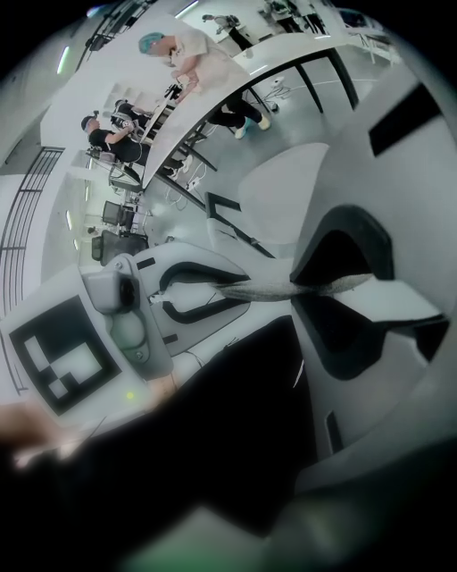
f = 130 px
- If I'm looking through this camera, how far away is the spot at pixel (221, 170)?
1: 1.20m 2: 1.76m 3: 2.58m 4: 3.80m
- 1
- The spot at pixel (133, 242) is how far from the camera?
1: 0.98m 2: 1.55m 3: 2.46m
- 2
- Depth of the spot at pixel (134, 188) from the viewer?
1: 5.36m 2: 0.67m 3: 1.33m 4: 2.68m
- 4
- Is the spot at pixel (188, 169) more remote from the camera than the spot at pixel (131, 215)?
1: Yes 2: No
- 2
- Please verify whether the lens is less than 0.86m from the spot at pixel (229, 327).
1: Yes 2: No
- 2
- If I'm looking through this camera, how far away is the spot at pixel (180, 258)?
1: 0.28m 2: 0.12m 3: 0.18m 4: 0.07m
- 2
